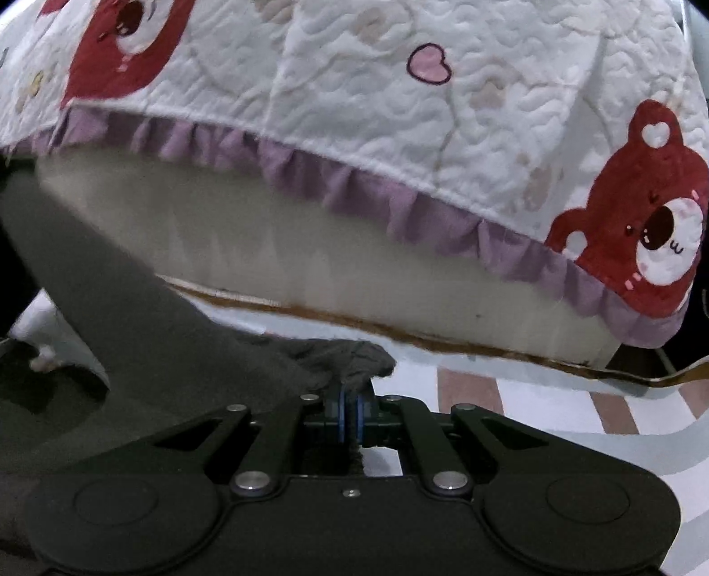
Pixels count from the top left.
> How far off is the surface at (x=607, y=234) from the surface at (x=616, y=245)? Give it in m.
0.017
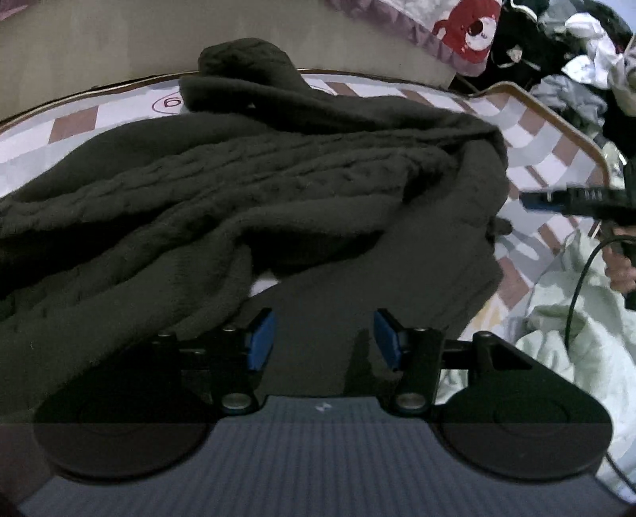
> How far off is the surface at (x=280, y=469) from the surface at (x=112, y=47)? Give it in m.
0.519
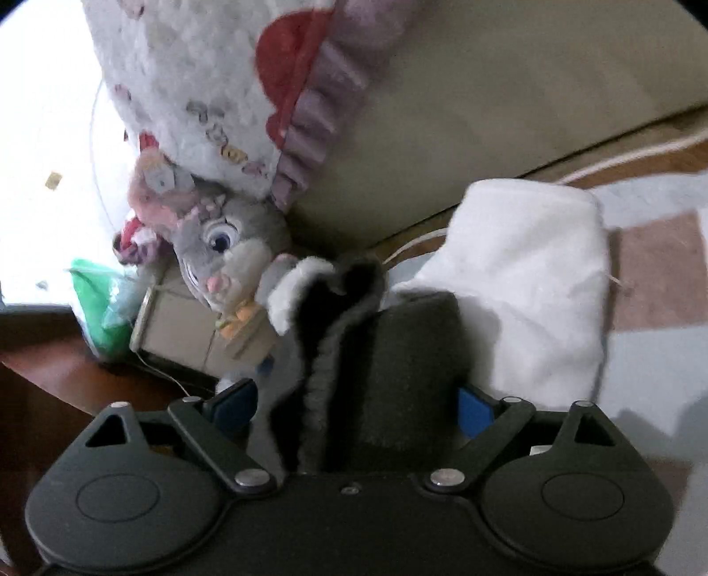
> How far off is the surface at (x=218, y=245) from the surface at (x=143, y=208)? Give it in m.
0.196
